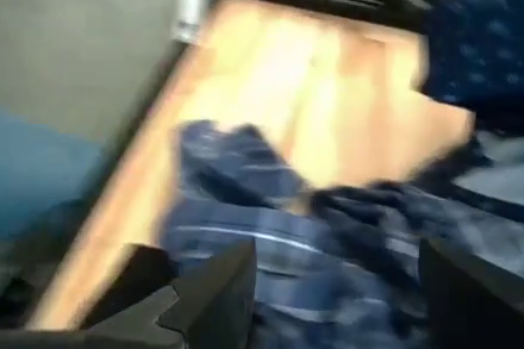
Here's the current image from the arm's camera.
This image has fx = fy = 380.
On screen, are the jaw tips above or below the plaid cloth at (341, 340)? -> above
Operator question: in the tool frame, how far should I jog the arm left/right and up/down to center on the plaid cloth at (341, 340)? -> right by 0.4 inches; down by 2.9 inches
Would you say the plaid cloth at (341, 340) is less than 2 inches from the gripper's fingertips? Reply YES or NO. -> NO
